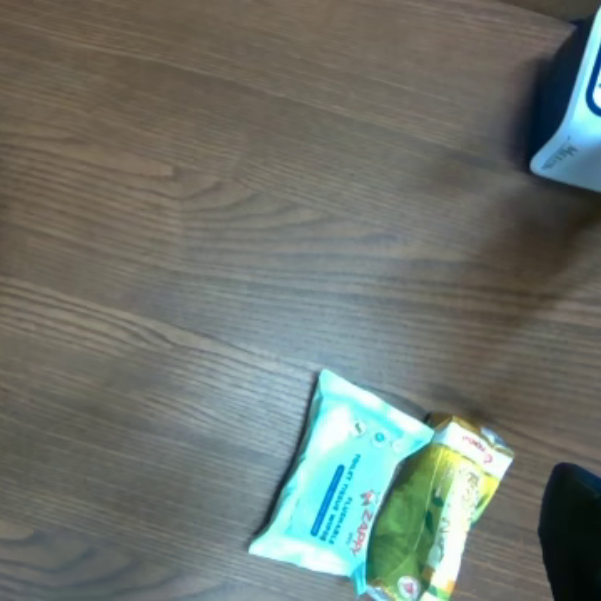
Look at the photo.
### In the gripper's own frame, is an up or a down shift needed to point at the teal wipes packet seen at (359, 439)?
down

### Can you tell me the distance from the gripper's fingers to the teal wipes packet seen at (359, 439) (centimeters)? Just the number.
29.4

